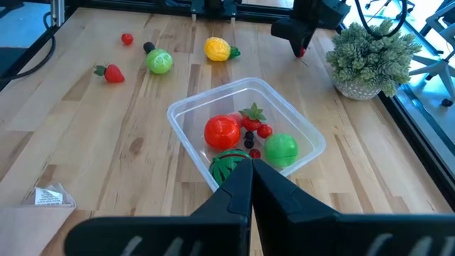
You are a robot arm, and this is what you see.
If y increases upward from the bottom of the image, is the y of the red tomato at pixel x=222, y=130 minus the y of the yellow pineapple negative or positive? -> negative
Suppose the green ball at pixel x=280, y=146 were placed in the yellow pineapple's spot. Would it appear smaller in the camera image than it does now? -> yes
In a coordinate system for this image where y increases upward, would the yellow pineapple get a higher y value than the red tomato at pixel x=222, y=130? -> yes
